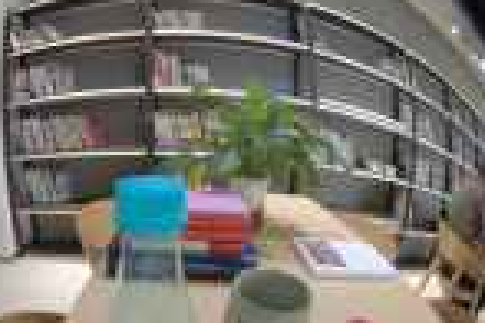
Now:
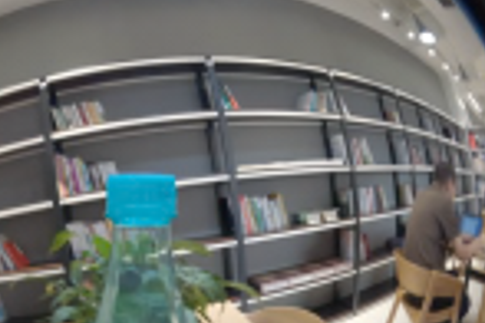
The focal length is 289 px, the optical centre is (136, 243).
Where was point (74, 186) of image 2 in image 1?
[167, 78]
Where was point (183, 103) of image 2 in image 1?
[276, 32]
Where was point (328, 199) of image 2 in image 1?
[390, 156]
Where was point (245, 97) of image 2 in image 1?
[333, 43]
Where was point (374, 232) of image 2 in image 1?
[422, 204]
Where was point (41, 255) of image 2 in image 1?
[122, 138]
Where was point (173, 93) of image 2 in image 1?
[267, 21]
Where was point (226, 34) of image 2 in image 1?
out of view
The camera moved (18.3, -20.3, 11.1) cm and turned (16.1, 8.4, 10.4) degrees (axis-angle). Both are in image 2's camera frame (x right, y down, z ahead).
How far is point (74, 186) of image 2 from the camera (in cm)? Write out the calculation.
In image 1: (167, 78)
Lens distortion: too large to triangulate
Estimated depth ≈ 178.0 cm
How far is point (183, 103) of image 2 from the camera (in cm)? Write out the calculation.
In image 1: (276, 32)
Lens distortion: too large to triangulate
Estimated depth ≈ 190.6 cm
